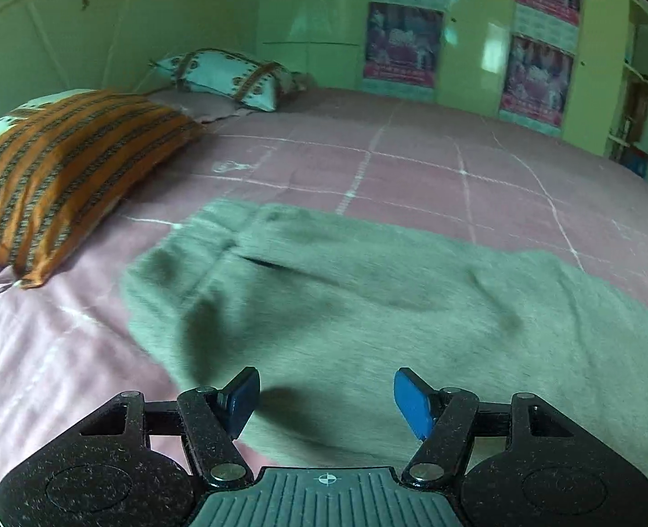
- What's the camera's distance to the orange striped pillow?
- Estimated at 27.9 centimeters.
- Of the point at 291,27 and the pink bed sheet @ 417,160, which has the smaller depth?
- It's the pink bed sheet @ 417,160.
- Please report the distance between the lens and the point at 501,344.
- Approximately 20.7 centimeters.
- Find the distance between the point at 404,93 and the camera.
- About 157.9 centimeters.
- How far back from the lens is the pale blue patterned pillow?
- It's 71.9 centimeters away.
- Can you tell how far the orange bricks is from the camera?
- This photo doesn't show any orange bricks.
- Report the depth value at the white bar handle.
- No white bar handle in view, so I can't say.
